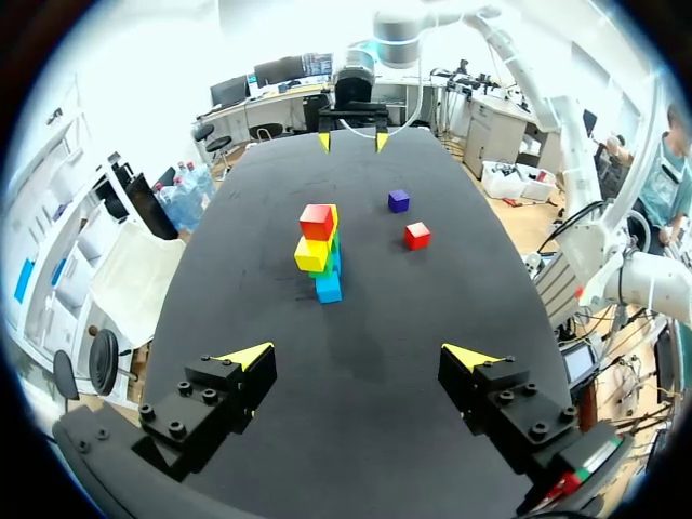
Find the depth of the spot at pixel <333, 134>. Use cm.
Around 71.0 centimeters.
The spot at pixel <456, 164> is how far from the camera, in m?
Somewhere near 0.549 meters.
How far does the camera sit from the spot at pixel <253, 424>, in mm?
That's 209 millimeters.
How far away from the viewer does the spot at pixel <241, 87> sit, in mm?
The spot at pixel <241, 87> sits about 1941 millimeters away.
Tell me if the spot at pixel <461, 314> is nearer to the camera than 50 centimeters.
Yes.
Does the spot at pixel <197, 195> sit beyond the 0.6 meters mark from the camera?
Yes.
